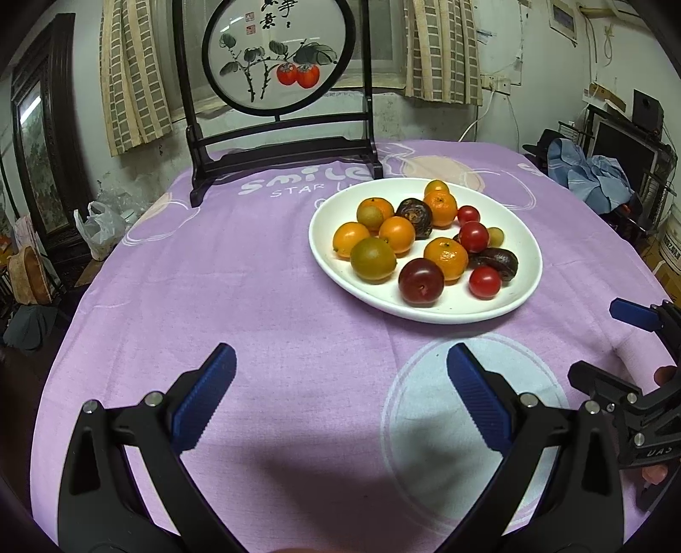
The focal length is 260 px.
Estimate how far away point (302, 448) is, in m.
0.140
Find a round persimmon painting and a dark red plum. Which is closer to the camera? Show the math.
Round persimmon painting: at (279, 55), depth ≈ 32.9 cm
Dark red plum: at (420, 282), depth ≈ 19.7 cm
Depths: 19.7 < 32.9
Closer: dark red plum
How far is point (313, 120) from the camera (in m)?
0.425
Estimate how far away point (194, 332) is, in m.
0.208
